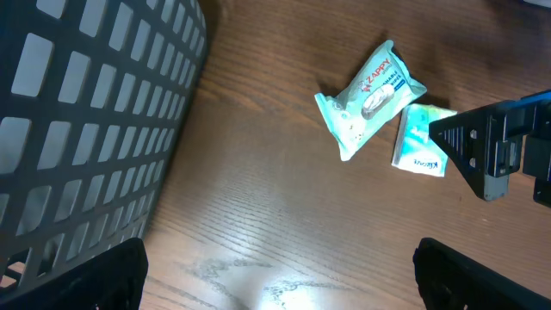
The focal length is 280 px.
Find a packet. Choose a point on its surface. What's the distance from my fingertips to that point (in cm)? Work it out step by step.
Where the fingertips would meet: at (275, 255), depth ≈ 9.5 cm
Packet: at (381, 90), depth ≈ 29.8 cm
Ahead = object depth − fingertip depth = 29.8 − 9.5 = 20.3 cm
Right of the fingertips ≈ 11.1 cm
Down from the fingertips ≈ -10.3 cm
Total distance = √(ahead² + right² + down²) = √(20.3² + 11.1² + (-10.3)²) = 25.3 cm
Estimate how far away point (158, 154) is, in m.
0.305
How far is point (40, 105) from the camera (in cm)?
12.6
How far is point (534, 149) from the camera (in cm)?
17.0
